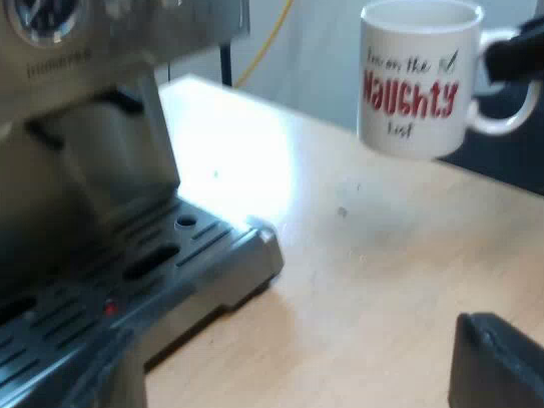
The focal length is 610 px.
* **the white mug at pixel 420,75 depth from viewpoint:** 39 cm
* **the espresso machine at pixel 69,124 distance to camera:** 47 cm
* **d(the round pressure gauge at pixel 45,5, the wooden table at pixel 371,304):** 35 cm
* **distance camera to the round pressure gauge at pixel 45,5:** 31 cm
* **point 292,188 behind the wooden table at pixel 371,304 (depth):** 16 cm
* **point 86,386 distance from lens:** 9 cm
